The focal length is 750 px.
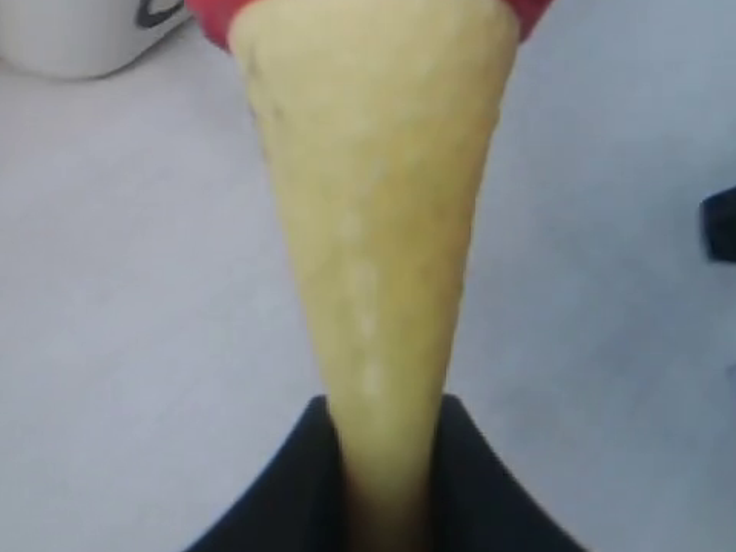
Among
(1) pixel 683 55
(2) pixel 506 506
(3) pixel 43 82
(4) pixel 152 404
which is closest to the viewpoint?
(2) pixel 506 506

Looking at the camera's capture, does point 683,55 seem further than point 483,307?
Yes

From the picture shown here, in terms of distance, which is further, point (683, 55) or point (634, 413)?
point (683, 55)

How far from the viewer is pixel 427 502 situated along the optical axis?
10.0 cm

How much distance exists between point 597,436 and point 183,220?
0.820ft

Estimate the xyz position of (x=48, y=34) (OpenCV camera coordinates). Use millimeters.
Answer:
(-153, -116, 363)

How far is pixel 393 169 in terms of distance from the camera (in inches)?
3.47

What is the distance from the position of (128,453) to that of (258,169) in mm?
167

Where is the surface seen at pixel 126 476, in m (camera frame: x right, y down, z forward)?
(-0.102, 0.084, 0.327)

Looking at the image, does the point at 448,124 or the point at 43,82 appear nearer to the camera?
the point at 448,124

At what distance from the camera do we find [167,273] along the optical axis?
0.374 m

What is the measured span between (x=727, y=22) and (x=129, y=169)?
0.522 meters

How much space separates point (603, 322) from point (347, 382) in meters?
0.383

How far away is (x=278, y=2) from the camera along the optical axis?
0.087 meters

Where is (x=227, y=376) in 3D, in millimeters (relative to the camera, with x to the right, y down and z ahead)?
(-66, 47, 361)

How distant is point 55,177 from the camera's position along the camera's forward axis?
376 millimetres

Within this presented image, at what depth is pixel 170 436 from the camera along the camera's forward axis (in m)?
0.340

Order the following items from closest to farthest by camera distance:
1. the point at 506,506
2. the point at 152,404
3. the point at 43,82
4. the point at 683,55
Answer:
the point at 506,506 → the point at 152,404 → the point at 43,82 → the point at 683,55

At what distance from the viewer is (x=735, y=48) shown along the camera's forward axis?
625 millimetres

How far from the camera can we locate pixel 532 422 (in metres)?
0.405

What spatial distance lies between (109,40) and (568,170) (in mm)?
292

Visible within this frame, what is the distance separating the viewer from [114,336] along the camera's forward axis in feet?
1.152

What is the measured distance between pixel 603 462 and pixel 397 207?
359 mm
